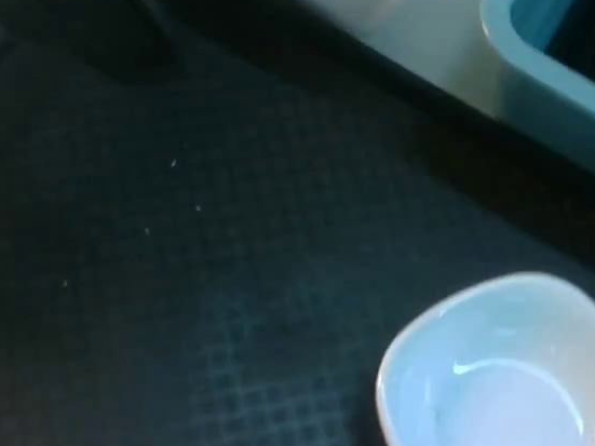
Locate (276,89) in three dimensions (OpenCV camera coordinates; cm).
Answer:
(-1.0, -6.9, 51.4)

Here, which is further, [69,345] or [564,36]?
[564,36]

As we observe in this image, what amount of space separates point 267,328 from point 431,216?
103 millimetres

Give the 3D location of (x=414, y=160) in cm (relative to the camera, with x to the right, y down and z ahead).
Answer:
(6.0, -3.2, 50.6)

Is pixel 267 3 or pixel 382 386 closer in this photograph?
pixel 382 386

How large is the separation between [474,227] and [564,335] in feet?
0.27

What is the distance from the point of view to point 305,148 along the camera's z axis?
1.647 ft

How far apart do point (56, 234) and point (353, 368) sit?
152mm

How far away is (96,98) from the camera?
19.69 inches

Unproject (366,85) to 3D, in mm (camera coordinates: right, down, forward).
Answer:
(37, -73, 521)

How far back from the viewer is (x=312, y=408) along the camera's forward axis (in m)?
0.44

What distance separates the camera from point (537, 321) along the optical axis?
435mm

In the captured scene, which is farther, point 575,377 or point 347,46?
point 347,46

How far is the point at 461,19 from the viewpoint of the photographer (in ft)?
1.79

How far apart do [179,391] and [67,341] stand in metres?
0.06

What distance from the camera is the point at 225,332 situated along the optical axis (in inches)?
17.95

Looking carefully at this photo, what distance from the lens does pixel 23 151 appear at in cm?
48.4

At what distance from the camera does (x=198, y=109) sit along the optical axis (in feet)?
1.65

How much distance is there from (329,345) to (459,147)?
0.13 meters

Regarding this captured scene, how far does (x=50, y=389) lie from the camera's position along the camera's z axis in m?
0.44

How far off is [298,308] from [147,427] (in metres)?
0.09
